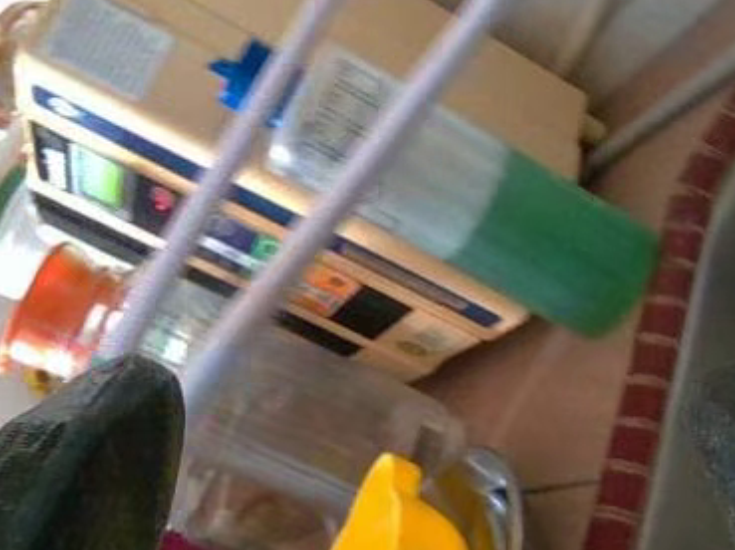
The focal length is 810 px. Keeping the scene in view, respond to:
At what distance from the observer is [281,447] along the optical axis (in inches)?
17.12

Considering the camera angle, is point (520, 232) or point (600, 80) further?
point (600, 80)

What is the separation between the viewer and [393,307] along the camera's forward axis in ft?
1.417

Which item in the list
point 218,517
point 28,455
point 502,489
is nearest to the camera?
point 28,455

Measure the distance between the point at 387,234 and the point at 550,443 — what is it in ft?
0.398

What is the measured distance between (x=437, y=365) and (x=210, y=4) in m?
0.256

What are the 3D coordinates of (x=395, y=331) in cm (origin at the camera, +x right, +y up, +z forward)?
(1.7, -3.3, 45.9)

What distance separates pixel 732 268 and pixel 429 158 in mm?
137

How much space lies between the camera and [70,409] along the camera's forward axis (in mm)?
78

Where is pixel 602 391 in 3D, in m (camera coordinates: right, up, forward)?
(0.101, -0.050, 0.339)

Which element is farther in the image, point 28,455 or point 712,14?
point 712,14

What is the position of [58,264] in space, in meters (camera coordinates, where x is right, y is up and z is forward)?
(-0.159, 0.005, 0.417)

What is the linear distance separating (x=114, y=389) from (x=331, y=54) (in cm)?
26.6

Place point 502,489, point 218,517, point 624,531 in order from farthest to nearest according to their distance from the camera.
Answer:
point 218,517 > point 502,489 > point 624,531

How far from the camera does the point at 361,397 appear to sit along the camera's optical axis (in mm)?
438

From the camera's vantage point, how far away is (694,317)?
1.071 ft

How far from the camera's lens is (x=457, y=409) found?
1.527 feet

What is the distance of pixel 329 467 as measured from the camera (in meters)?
0.441

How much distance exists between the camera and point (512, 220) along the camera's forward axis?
0.334 meters

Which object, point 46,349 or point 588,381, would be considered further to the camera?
point 46,349

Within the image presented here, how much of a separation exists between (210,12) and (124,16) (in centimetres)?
4.0

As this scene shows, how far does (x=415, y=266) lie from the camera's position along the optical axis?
388 millimetres
